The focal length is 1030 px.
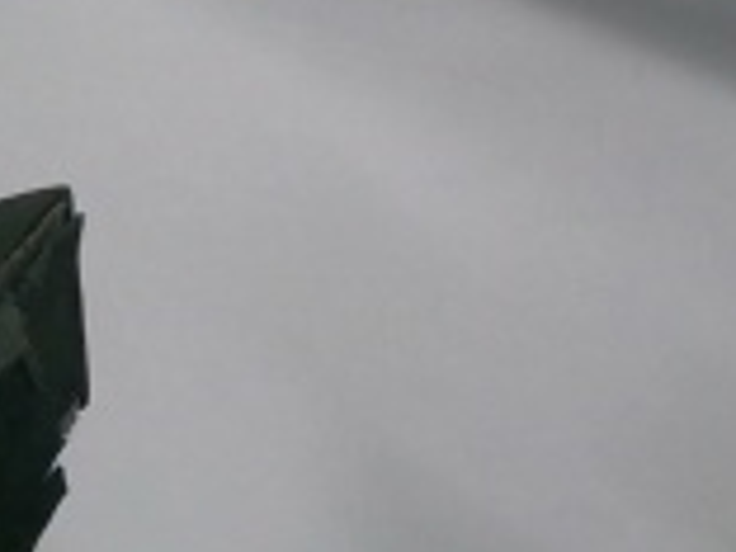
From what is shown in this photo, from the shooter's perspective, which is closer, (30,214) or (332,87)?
(30,214)

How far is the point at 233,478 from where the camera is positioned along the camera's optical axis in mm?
199

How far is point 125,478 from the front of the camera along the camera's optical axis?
203 mm

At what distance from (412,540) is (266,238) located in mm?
72

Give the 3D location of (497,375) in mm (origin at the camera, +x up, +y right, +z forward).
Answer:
(-19, 25, 198)

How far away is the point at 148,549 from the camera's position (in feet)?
0.642

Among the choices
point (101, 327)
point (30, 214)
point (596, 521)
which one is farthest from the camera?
point (101, 327)

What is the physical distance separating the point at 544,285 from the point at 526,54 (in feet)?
0.192

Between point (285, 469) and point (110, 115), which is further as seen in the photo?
point (110, 115)

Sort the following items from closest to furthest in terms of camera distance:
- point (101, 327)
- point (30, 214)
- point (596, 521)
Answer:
point (30, 214)
point (596, 521)
point (101, 327)

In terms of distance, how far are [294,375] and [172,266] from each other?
3.9 cm

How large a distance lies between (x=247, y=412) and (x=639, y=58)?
0.375 feet

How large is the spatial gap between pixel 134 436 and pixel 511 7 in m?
0.128

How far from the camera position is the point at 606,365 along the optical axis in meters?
0.195

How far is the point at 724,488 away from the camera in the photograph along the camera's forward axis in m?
0.181

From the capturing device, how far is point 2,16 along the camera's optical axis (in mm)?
269

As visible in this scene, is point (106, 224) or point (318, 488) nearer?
point (318, 488)

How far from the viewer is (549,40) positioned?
0.759 ft

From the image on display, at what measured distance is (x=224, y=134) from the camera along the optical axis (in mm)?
237

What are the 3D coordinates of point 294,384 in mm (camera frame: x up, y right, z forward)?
(-21, -14, 205)

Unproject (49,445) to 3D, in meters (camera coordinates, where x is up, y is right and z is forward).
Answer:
(-0.014, -0.027, 0.088)

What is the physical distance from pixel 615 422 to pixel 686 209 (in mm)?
47

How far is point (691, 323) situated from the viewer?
19.5cm
